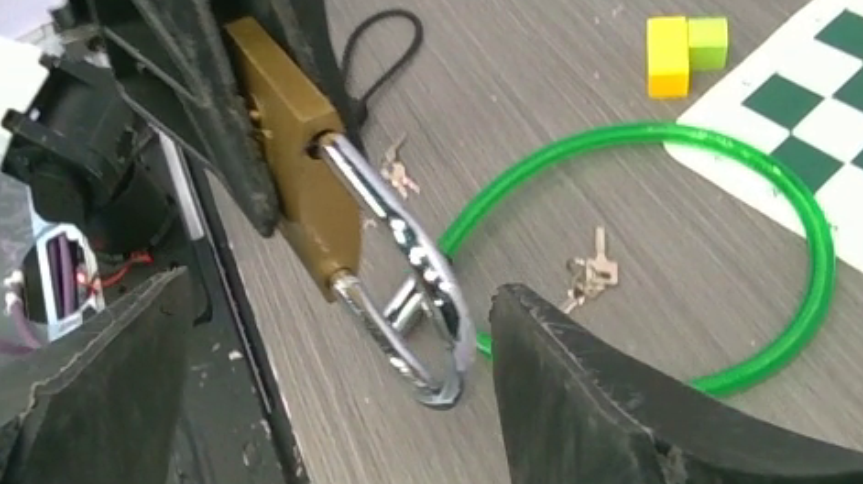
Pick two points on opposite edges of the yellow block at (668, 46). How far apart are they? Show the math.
Real size ≈ 5.6 cm
Opposite edges: (668, 17), (668, 98)
Apparent size = 98 - 17 = 81 px
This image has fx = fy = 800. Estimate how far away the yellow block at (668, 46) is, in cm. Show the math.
Distance = focal length · real size / apparent size = 800 · 5.6 / 81 = 55.3 cm
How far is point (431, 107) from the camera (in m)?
0.59
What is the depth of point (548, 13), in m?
0.61
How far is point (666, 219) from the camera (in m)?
0.48
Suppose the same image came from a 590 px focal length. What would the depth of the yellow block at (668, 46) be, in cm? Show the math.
Distance = focal length · real size / apparent size = 590 · 5.6 / 81 = 40.8 cm
